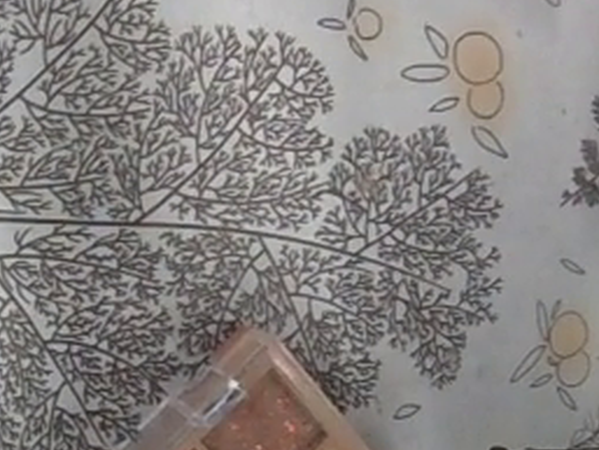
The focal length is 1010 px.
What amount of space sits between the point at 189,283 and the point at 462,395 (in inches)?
2.49

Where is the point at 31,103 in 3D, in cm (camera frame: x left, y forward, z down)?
(4.2, 15.7, -1.9)

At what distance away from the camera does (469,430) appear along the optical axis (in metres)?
0.201

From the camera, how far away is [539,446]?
210mm

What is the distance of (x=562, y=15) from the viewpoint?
0.205 metres

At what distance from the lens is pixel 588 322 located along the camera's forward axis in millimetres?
213

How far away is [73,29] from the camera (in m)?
0.159

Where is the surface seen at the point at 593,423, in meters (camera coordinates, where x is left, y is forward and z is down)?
(-0.063, 0.216, 0.043)

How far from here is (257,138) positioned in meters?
0.175

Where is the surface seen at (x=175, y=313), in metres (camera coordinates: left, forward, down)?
(0.021, 0.170, 0.015)

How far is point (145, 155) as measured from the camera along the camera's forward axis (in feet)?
0.544

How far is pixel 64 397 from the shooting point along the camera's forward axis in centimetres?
16.1

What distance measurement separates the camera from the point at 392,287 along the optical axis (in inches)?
7.49
